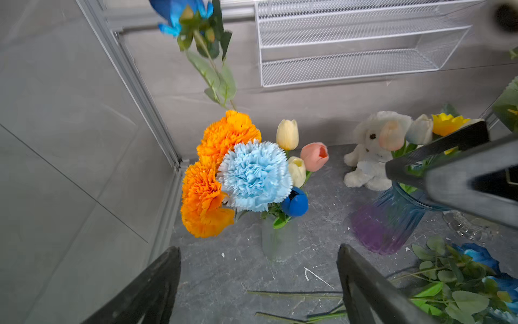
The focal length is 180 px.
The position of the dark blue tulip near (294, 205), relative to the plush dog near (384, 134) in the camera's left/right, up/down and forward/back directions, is 16.2 centimeters left, 8.7 centimeters down and 8.1 centimeters back.
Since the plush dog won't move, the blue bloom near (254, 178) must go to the right in the image to meet it.
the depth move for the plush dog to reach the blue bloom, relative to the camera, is closer
